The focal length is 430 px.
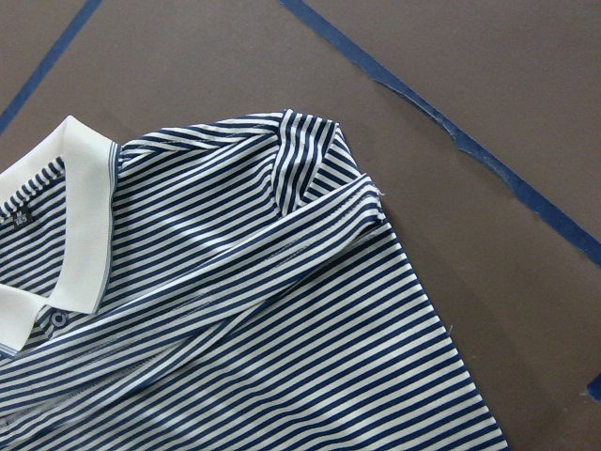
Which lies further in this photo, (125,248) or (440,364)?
(125,248)

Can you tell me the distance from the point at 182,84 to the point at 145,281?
0.438 feet

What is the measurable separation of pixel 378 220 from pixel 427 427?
117 millimetres

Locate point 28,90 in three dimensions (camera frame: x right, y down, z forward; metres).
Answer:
(-0.200, -0.098, 0.317)

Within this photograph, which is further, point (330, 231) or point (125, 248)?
point (125, 248)

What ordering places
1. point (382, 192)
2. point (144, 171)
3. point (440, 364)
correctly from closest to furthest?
point (440, 364)
point (382, 192)
point (144, 171)

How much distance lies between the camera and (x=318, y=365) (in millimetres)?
256

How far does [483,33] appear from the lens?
0.824 feet

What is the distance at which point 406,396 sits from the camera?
24.3 centimetres

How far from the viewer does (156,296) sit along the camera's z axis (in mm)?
271

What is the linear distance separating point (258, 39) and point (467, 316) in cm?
21.3

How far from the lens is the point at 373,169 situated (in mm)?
262

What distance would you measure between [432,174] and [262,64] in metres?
0.13

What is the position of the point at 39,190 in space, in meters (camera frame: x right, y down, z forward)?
(-0.184, -0.024, 0.304)

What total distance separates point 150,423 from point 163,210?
0.14 meters

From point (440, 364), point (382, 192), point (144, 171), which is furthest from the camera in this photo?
point (144, 171)

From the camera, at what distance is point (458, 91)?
0.25 m

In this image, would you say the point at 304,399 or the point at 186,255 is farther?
the point at 186,255

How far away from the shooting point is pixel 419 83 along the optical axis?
10.14 inches

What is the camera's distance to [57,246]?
0.986 feet

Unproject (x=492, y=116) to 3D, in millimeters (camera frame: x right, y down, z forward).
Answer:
(109, -62, 248)

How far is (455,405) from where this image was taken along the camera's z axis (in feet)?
0.78

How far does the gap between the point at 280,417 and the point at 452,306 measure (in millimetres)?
121
